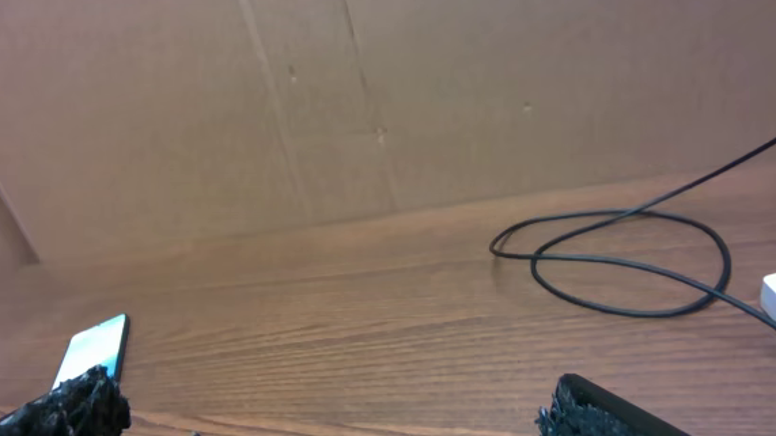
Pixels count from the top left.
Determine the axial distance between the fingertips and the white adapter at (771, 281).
190 mm
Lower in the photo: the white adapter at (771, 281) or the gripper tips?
the gripper tips
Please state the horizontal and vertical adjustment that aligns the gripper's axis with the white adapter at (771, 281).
295 mm to the right / 84 mm down
